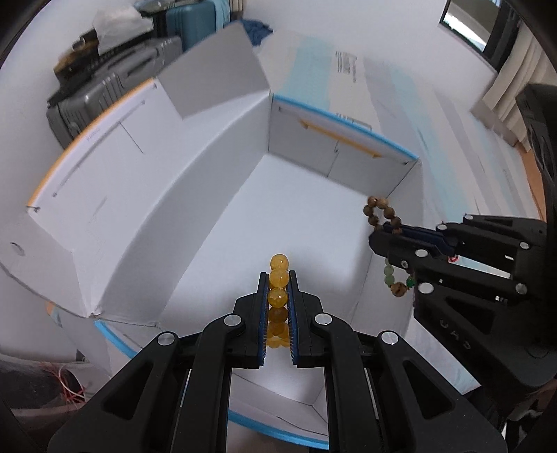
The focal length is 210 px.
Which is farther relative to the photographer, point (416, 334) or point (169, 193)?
point (416, 334)

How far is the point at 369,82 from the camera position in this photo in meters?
0.642

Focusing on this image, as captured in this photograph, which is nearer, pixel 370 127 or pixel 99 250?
pixel 99 250

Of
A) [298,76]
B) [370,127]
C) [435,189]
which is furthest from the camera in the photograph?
[298,76]

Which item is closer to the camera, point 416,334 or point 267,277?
point 267,277

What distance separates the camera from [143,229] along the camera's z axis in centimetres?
15.5

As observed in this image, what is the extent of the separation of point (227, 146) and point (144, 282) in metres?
0.174

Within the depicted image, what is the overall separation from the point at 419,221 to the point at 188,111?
0.424 m

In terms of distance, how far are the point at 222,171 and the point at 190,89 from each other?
20.8 cm

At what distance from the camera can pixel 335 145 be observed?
28.6 centimetres

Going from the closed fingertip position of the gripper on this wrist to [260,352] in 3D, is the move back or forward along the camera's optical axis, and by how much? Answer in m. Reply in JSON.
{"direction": "back", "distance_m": 0.066}

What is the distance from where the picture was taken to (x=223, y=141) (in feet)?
0.715

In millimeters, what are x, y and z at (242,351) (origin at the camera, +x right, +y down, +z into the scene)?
(-12, 42, 65)

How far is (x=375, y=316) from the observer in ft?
0.642

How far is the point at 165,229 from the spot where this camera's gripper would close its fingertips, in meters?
0.124

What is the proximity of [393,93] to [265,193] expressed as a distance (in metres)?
0.753

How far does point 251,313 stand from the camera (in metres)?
0.086

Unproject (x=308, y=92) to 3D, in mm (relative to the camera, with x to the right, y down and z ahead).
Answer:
(92, -391, 521)

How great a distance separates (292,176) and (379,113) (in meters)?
0.439

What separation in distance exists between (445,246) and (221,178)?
23.9 cm

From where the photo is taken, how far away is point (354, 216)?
1.045 feet

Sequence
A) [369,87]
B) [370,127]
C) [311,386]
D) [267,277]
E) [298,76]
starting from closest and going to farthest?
[267,277] → [311,386] → [370,127] → [298,76] → [369,87]

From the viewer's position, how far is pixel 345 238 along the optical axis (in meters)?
0.300

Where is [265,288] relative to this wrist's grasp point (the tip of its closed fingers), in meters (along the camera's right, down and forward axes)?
(-0.006, -0.005, -0.025)

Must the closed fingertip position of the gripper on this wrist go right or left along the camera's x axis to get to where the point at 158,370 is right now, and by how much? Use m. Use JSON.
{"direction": "left", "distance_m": 0.035}

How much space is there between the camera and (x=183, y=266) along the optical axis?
247 millimetres

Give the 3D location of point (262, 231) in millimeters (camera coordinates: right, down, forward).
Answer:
(-19, 3, 292)
